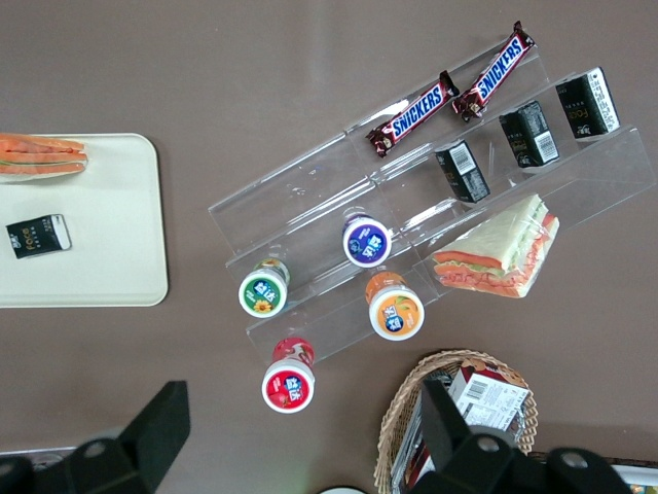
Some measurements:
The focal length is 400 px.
What's the 3D distance the point at (568, 126) to the point at (113, 327)?
A) 474 mm
B) 746 mm
C) 1847 mm
D) 1174 mm
B

Find the distance between the point at (125, 15) and the camera.
A) 560 mm
B) 382 mm
C) 822 mm
A

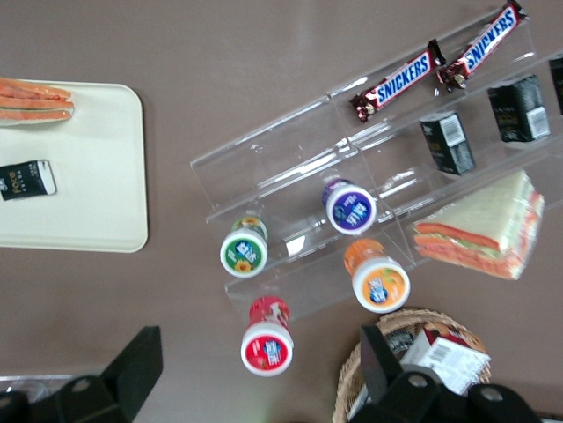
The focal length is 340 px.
What's the 3D distance the point at (261, 379) to the point at (412, 67)?
A) 2774 mm
B) 1265 mm
C) 577 mm
C

Find the distance between the point at (205, 275) and the camera.
A) 581 mm
B) 895 mm
C) 378 mm
A

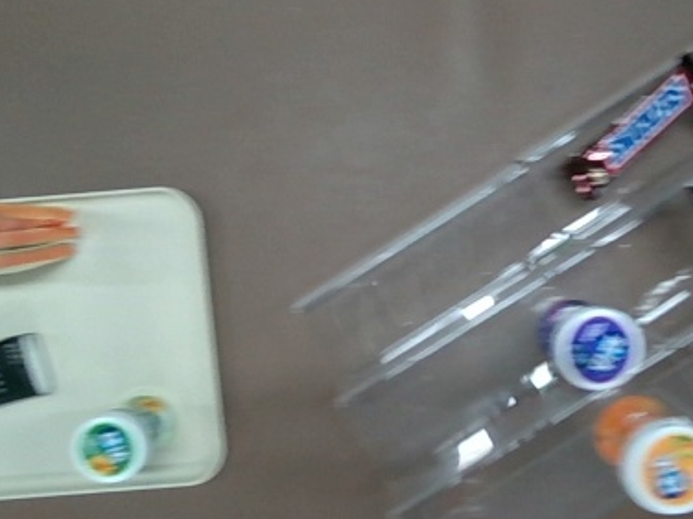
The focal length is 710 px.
What's the 3D distance the point at (292, 503) to the point at (445, 451)?
A) 1027 mm
B) 538 mm
C) 281 mm
D) 147 mm
D

Find the distance between the point at (109, 120) and the camera.
A) 264 mm
B) 414 mm
C) 649 mm
C

